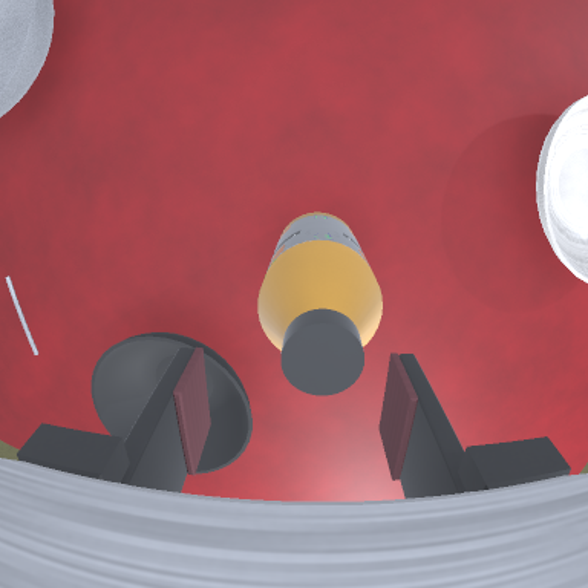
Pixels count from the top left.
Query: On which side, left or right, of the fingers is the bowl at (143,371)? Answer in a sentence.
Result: In the photo, the bowl at (143,371) is found to the left of the gripper.
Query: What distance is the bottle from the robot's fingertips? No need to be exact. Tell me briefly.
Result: The bottle sits 74 mm from the gripper's fingertips.
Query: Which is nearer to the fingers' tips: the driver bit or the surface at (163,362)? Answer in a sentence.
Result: The jaws are nearer to one of the driver bit and the surface at (163,362), namely the surface at (163,362).
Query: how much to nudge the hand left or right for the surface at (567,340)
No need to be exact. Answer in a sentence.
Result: Taken left-right from the claw, the surface at (567,340) is located 254 mm to the right.
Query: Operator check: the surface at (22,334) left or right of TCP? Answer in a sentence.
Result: With respect to the fingers, the surface at (22,334) is located on the left.
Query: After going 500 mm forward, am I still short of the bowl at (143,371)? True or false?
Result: False.
